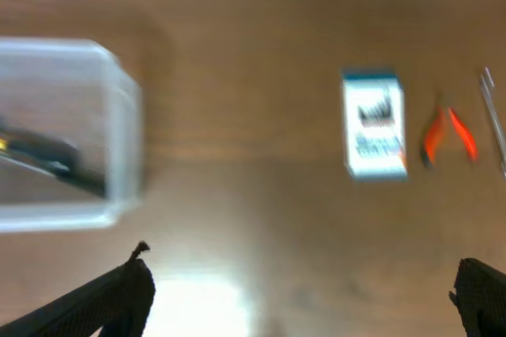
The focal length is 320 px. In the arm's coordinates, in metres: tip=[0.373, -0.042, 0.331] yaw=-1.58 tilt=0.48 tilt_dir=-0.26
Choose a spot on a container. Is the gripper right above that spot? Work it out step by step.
Container: at (65, 93)
Going straight down, the gripper lands at: (270, 205)
Gap right in the image: about -0.262 m
Gap up in the image: about 0.145 m
Image right, in the arm's axes = (cos(yaw), sin(yaw)) = (cos(-1.58), sin(-1.58)) = (-0.009, -1.000)
Image up, in the arm's axes = (-sin(yaw), cos(yaw)) = (1.000, -0.009)
Move = gap right * image right + gap up * image up = -0.262 * (-0.009, -1.000) + 0.145 * (1.000, -0.009) = (0.147, 0.261) m
Goal = tip + move = (0.373, -0.042) + (0.147, 0.261) = (0.520, 0.219) m
Distance to move = sqrt(0.147^2 + 0.261^2) = 0.300 m
Lined up (within 0.02 m)? 0.300 >= 0.02, so no
